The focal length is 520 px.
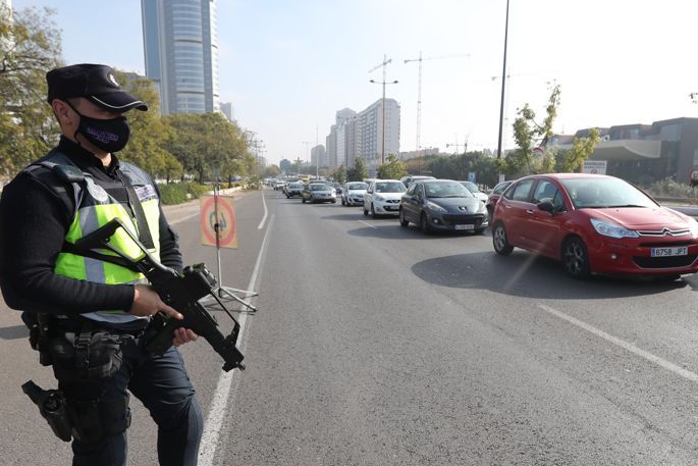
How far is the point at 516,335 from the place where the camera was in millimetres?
5280

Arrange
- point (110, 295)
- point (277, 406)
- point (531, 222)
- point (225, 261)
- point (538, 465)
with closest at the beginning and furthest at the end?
point (110, 295) → point (538, 465) → point (277, 406) → point (531, 222) → point (225, 261)

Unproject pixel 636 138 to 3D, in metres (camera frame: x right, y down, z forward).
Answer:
(36.08, -11.80, 64.91)

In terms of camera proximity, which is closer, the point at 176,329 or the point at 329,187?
the point at 176,329

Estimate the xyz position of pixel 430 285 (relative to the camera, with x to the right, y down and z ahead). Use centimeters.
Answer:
(125, 80, 788)

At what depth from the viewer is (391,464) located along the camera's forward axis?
2.95m

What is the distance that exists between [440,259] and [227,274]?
4098mm

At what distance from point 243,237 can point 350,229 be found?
3366mm

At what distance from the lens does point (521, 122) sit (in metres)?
27.1

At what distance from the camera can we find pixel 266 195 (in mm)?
56548

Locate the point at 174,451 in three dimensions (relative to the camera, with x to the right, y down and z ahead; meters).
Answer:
(-0.76, 0.96, 2.26)

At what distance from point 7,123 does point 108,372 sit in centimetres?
1777

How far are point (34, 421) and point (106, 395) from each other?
219 centimetres

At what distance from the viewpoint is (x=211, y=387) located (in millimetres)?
4108

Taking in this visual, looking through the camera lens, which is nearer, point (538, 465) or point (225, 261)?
point (538, 465)

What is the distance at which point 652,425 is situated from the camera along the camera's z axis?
130 inches

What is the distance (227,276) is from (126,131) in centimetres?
718

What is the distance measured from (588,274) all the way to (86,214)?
7.44 meters

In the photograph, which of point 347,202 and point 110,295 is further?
point 347,202

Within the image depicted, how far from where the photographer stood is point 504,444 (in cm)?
315

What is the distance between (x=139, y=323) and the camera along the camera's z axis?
2050 millimetres

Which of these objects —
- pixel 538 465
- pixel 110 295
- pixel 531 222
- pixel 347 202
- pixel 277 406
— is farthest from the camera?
pixel 347 202

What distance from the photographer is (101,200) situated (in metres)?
1.91
